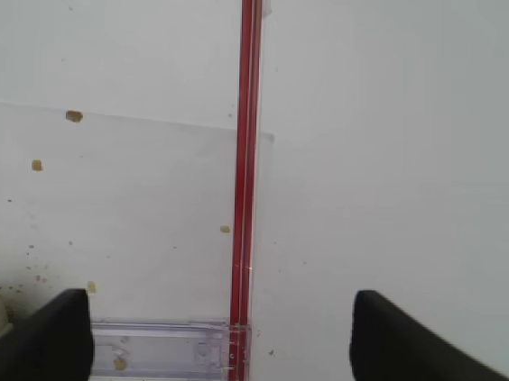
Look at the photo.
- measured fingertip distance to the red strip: 165 millimetres
